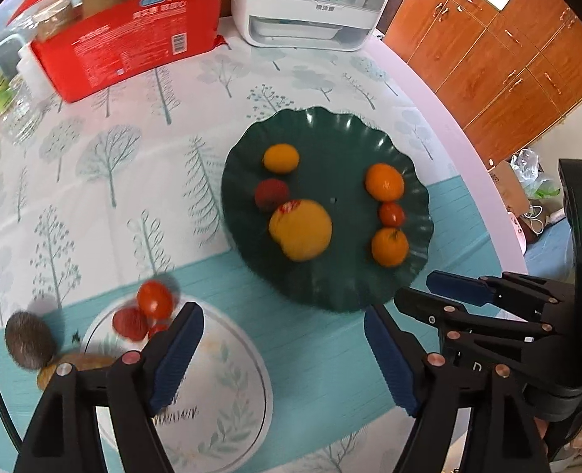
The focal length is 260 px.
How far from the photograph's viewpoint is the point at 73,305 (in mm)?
187

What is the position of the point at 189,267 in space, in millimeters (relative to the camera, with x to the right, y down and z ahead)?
(-97, 29, 230)

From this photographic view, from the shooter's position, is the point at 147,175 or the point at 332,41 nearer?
the point at 147,175

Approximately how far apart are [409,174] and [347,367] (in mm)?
238

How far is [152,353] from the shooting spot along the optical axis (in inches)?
2.92

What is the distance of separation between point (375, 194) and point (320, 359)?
0.597 ft

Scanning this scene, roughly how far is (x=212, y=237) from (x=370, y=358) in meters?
0.205

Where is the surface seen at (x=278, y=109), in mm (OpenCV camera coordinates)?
(-16, -169, 312)

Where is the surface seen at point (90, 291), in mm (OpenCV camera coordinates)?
(-203, 56, 198)

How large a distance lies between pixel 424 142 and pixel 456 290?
0.967ft

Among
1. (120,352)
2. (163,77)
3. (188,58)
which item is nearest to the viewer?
(120,352)

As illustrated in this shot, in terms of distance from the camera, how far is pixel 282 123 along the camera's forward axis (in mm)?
278

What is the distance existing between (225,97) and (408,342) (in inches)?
13.58

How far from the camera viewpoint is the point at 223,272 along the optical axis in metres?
0.236

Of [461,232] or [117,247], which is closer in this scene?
[117,247]

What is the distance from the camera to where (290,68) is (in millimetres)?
350

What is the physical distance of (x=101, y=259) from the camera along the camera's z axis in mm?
210

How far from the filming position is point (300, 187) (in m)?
0.271

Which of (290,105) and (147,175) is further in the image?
(290,105)

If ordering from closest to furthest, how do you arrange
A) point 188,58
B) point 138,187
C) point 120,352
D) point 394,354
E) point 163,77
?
point 394,354 → point 120,352 → point 138,187 → point 163,77 → point 188,58

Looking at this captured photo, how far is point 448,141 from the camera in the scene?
1.243ft

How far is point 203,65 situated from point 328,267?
353 mm

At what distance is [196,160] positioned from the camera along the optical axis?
0.873ft
